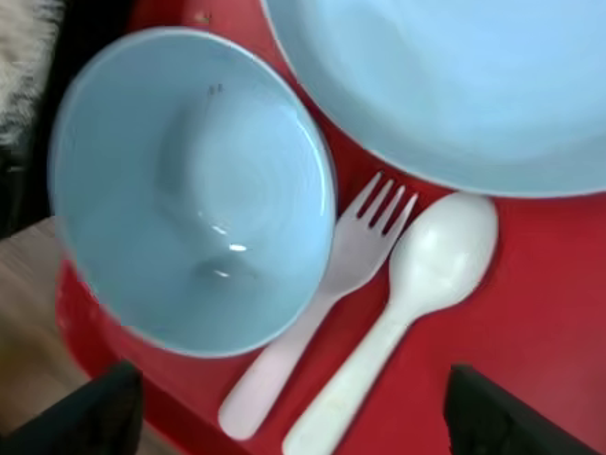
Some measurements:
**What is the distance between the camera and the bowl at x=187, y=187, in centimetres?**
21.2 centimetres

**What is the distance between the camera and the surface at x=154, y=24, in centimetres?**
19.6 centimetres

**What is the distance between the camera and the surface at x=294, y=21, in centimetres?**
16.9 centimetres

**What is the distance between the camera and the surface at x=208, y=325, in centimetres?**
18.9 centimetres

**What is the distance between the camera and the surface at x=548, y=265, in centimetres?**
17.1 centimetres

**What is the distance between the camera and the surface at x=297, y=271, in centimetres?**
19.3 centimetres

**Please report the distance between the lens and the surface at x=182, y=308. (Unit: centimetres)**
19.9 centimetres

